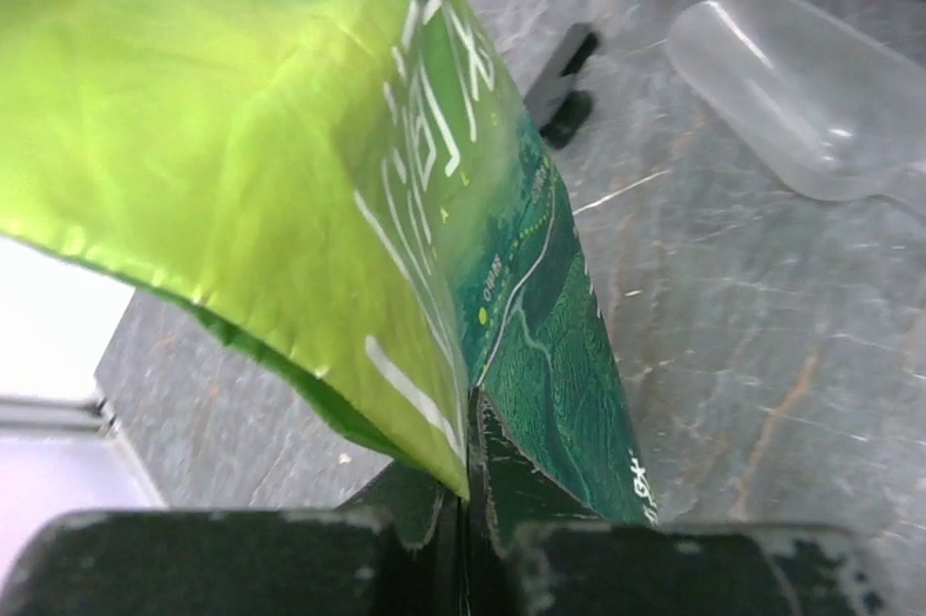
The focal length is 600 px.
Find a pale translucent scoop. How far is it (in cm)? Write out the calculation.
Location: (831, 103)
Edge pixels: (836, 199), (914, 64)
Apparent size = sqrt((914 - 836)^2 + (199 - 64)^2) = 156 px
True size: about 6.7 cm
Depth = focal length * true size / apparent size = 600 * 6.7 / 156 = 25.8 cm
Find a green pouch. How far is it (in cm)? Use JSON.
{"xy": [268, 154], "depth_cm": 7.9}
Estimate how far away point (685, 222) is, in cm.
30.0
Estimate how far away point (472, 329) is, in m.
0.148
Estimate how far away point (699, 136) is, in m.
0.305
